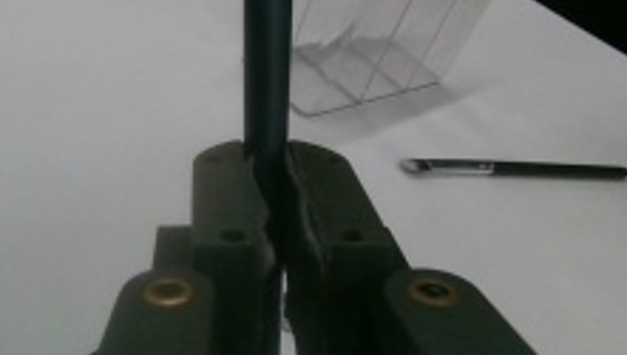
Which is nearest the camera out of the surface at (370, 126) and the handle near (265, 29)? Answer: handle near (265, 29)
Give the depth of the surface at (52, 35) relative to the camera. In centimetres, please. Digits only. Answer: 29.5
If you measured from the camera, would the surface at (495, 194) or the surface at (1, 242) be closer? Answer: surface at (1, 242)
